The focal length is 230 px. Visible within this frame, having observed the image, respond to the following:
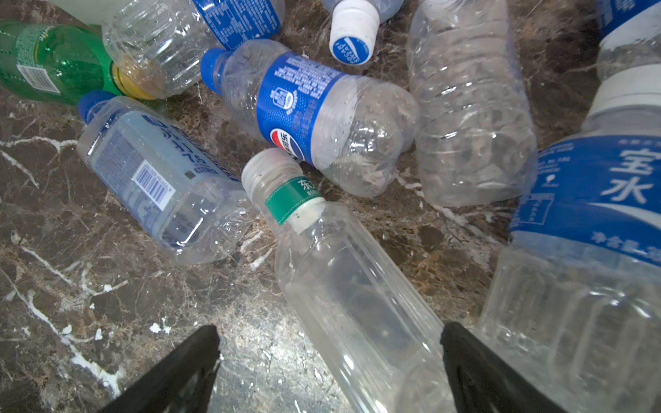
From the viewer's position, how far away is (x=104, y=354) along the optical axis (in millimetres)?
207

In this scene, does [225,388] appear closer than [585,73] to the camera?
No

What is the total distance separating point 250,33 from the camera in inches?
6.80

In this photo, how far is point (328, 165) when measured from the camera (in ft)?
0.431

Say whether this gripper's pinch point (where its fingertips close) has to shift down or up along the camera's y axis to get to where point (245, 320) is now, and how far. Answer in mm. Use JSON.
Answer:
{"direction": "down", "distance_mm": 35}

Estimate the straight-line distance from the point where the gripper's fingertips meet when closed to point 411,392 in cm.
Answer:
4.2

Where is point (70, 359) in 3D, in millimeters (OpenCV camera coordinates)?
(-242, 135, 214)

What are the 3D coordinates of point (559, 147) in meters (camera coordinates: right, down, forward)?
(0.112, -0.026, 0.113)

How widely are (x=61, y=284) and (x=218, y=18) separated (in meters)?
0.276

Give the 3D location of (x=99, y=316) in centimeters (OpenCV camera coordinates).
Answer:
(-21.3, 9.6, 21.2)

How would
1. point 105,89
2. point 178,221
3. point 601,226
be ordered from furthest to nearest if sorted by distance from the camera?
1. point 105,89
2. point 178,221
3. point 601,226

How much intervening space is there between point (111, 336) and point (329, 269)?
0.753ft

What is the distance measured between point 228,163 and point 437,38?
175 mm

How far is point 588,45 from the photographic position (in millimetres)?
151

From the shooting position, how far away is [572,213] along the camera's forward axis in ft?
0.329

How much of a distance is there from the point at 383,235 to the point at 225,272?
0.130 meters

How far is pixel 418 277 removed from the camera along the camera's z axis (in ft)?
0.523

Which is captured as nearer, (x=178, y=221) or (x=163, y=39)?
(x=178, y=221)

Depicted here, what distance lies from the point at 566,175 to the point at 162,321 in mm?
288

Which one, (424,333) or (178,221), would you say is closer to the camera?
(424,333)

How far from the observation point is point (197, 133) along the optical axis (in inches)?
8.27

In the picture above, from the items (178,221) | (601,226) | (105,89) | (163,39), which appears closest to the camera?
(601,226)

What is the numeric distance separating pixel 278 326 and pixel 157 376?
0.117m

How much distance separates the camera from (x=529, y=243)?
116 millimetres

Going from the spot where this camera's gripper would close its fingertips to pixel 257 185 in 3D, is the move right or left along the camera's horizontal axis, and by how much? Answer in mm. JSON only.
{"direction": "left", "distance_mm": 46}

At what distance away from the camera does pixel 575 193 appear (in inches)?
3.96

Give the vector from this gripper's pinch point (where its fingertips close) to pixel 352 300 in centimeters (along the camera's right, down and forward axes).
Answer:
(1.1, -0.7, 1.8)
